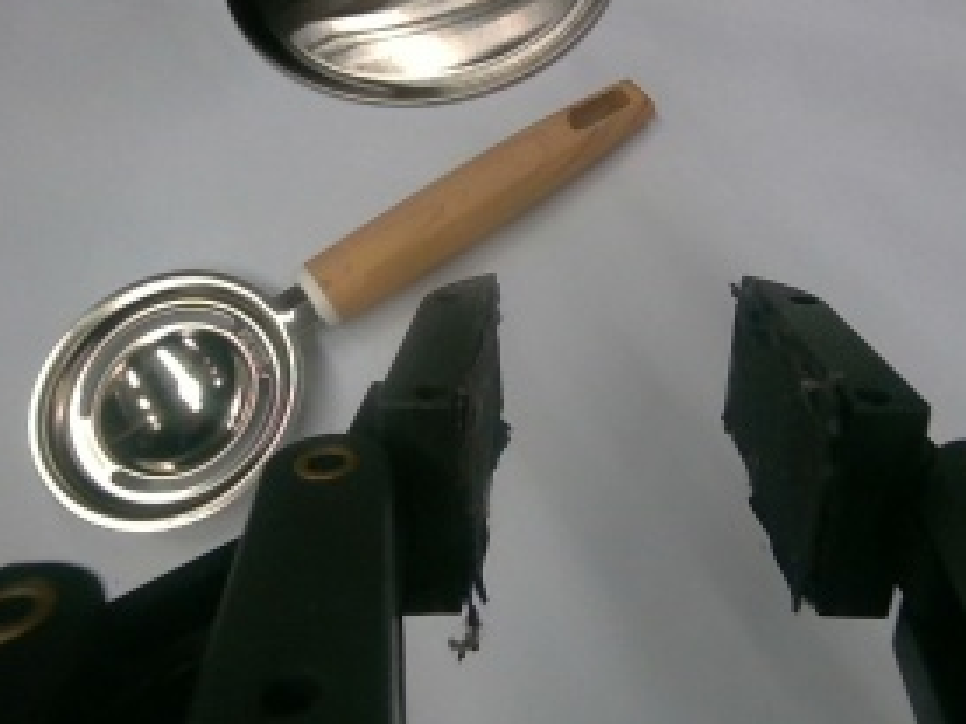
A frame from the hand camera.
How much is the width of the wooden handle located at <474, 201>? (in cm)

2.0cm

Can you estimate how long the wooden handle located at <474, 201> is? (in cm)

11.9cm

